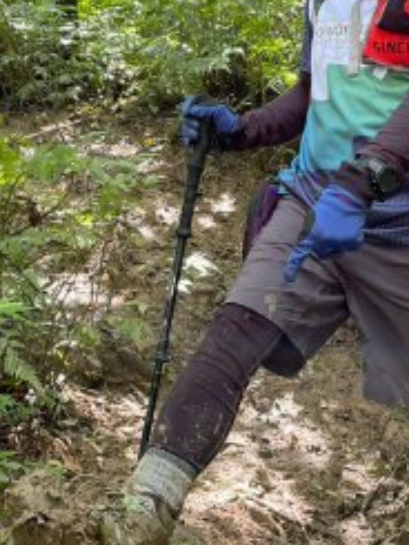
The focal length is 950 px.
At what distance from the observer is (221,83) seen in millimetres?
6972

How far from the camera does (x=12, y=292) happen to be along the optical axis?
382 cm

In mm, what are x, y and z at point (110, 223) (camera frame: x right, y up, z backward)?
(-425, 226, -4313)

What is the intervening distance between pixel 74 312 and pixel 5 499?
174cm

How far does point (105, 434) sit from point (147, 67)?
410 centimetres

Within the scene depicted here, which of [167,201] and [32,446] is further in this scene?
[167,201]

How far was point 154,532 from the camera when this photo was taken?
241 cm

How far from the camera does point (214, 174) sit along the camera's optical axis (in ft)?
21.9

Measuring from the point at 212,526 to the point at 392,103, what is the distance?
1606 millimetres

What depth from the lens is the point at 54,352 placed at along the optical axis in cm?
389

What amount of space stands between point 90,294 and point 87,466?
1237 mm

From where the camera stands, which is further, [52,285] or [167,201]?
[167,201]

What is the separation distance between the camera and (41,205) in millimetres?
4555

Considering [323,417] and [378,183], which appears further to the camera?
[323,417]

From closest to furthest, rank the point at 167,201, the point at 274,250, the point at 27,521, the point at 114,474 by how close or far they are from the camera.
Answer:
the point at 27,521 < the point at 274,250 < the point at 114,474 < the point at 167,201

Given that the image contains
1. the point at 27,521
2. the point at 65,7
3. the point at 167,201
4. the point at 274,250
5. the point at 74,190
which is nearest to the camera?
the point at 27,521

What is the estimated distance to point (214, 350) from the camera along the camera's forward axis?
273 cm

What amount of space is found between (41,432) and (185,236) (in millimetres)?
939

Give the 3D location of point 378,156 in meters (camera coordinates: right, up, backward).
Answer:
(0.46, 0.31, -2.47)

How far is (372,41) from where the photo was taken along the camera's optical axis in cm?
278

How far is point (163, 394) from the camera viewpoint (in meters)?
4.37

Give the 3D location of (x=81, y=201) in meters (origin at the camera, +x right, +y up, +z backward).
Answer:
(-0.69, 0.40, -5.35)

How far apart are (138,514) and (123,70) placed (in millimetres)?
5546
